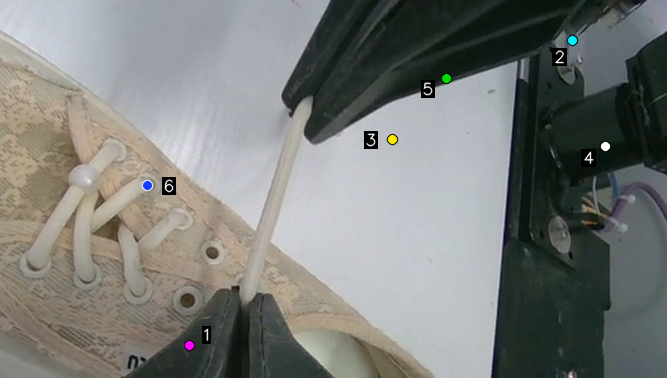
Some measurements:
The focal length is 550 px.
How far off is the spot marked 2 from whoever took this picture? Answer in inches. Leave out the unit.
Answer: 22.0
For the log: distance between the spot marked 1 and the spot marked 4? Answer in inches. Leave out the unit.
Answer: 15.9
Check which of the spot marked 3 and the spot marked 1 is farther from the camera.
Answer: spot marked 3
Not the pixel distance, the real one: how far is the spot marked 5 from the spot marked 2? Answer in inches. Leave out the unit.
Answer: 17.0
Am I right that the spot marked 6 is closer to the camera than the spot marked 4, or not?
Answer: yes
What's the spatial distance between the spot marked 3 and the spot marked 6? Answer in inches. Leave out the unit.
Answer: 8.0
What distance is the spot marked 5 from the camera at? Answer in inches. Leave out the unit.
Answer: 7.1
